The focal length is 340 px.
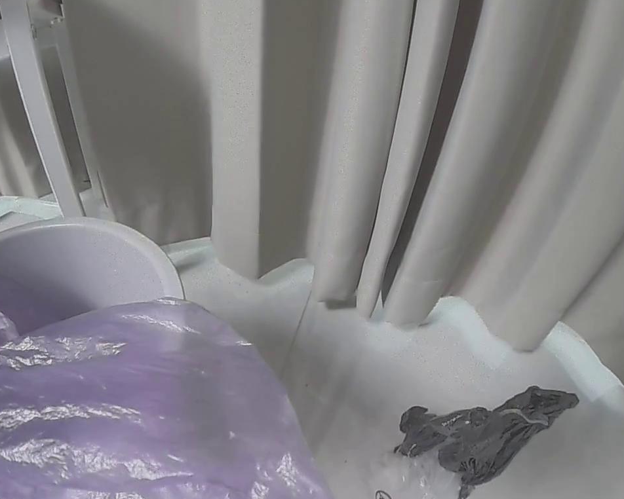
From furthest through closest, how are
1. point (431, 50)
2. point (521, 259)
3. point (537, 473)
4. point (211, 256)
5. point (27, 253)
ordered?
point (211, 256) > point (521, 259) > point (537, 473) > point (431, 50) > point (27, 253)

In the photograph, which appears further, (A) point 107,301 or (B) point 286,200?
(B) point 286,200

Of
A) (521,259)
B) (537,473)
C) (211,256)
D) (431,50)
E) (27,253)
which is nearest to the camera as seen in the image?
(27,253)

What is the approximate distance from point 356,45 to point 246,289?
353 mm

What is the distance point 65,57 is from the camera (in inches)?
13.52

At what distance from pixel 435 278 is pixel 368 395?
167mm

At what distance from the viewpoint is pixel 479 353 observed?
1.550 ft

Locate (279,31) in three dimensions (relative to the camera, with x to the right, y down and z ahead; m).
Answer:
(-0.025, -0.222, 0.330)

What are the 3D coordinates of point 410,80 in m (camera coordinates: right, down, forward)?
(0.091, -0.155, 0.305)

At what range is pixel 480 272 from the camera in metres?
0.484

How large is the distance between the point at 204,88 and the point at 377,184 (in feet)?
0.861

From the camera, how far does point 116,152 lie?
0.431 meters

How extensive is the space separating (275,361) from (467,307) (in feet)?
1.105

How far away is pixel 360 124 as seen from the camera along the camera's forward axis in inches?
13.41

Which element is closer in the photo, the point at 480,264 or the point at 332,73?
the point at 332,73

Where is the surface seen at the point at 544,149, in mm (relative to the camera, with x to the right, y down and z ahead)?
(269, -127, 370)

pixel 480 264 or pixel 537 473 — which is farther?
pixel 480 264

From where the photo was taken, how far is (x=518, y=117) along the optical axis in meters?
0.319

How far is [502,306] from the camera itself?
46.3 cm

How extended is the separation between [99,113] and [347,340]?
0.451 meters

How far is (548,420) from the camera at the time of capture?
22.1cm

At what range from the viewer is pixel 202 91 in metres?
0.440

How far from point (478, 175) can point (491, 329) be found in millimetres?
255
